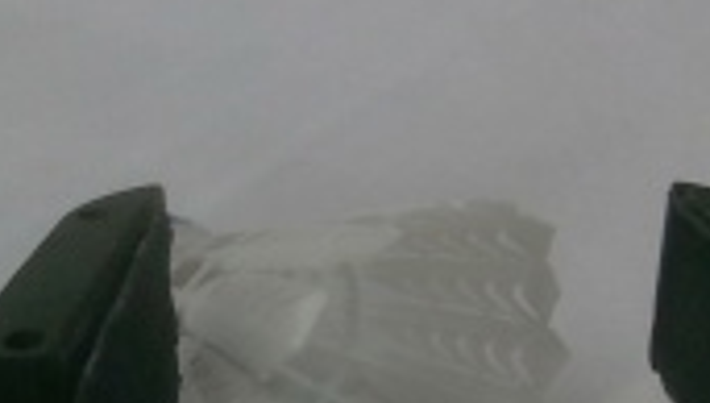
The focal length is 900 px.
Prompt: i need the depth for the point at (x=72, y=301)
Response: 7.5 cm.

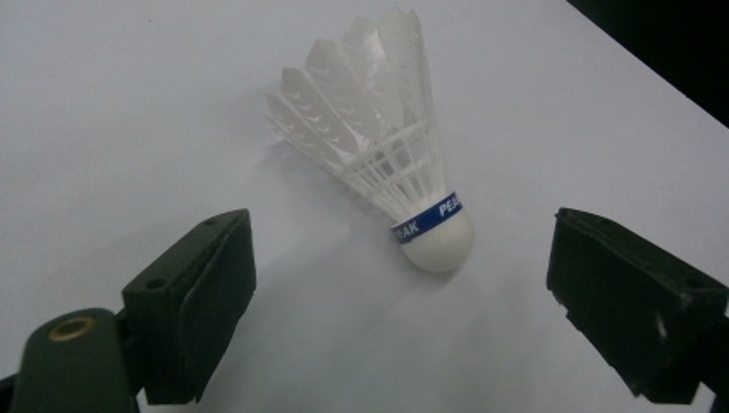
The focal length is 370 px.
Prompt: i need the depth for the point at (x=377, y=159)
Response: 12.1 cm.

